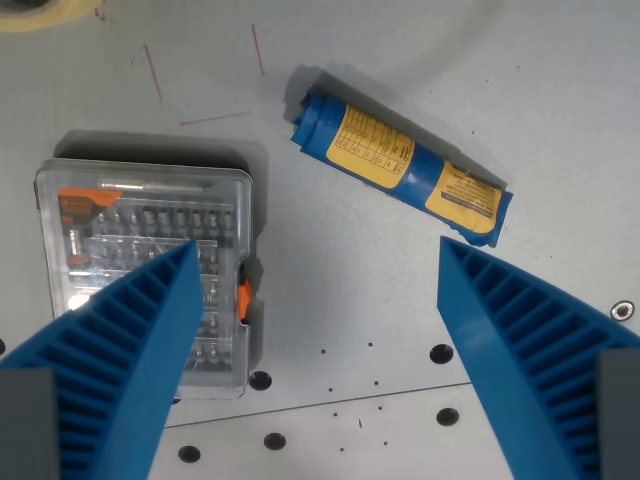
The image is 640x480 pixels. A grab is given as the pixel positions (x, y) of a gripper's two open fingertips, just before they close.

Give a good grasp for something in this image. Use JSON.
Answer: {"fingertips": [[377, 203], [426, 123]]}

